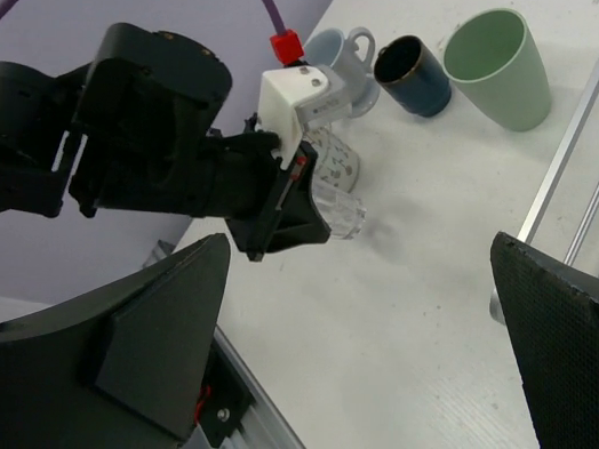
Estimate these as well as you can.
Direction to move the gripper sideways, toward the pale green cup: right.
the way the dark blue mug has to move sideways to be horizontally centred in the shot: left.
